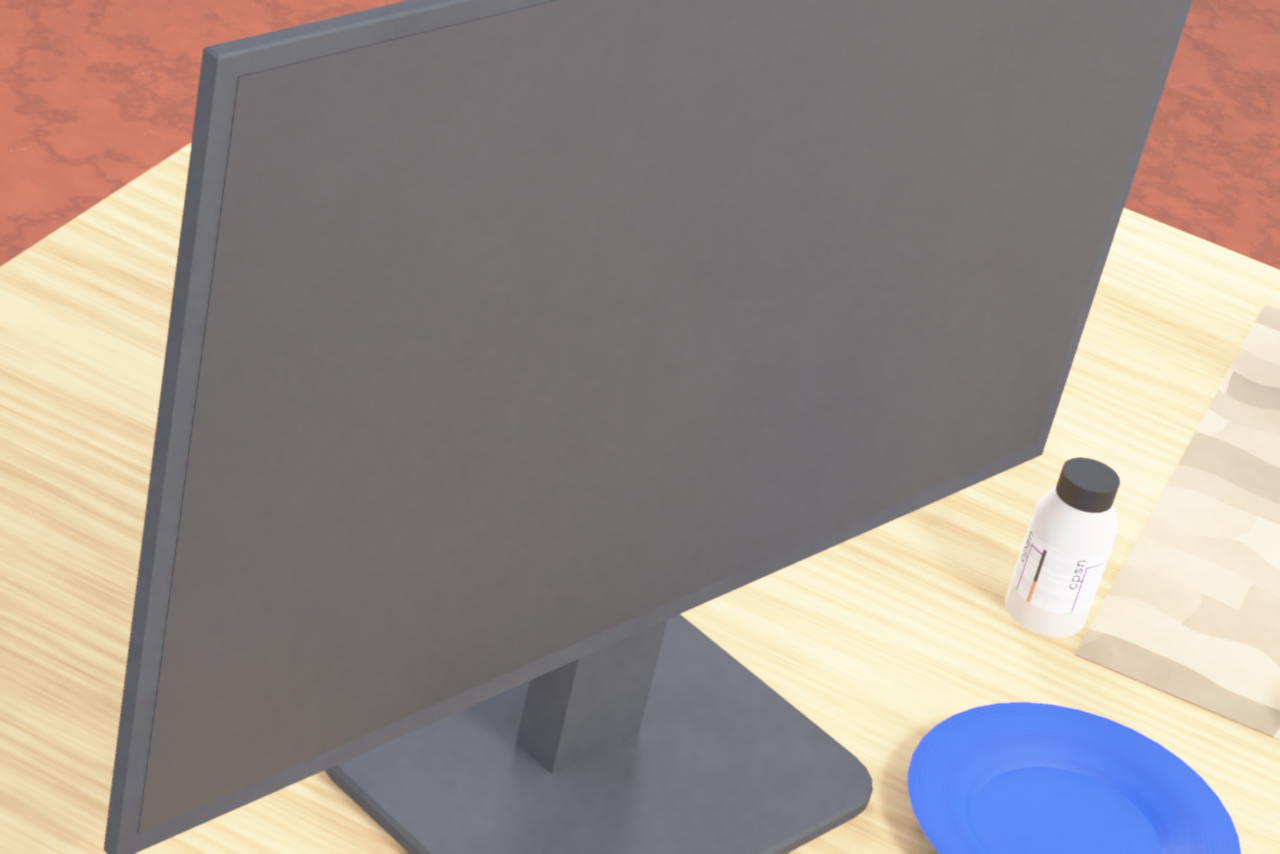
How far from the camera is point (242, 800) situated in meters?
1.159

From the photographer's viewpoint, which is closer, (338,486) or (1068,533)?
(338,486)

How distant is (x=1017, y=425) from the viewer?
1.447 m

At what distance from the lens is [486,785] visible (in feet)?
4.330

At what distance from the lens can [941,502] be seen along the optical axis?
62.77 inches

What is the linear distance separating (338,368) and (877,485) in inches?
15.54

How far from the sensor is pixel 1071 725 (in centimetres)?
143.4

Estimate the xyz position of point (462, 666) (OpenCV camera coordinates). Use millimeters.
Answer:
(-73, 99, 1216)

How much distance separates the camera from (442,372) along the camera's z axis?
3.607ft

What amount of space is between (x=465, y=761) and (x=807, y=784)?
0.160 m

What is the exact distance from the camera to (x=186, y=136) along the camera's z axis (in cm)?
308.7

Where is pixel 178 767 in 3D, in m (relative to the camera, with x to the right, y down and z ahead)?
(-0.174, 0.129, 1.117)

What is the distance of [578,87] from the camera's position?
1065 millimetres

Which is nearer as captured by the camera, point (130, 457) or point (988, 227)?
point (988, 227)

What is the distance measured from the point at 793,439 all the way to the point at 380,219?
32.8 cm

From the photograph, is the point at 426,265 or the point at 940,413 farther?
the point at 940,413

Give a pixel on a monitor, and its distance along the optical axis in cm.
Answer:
[590,388], 117.3 cm

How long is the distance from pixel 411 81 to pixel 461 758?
42.5 cm
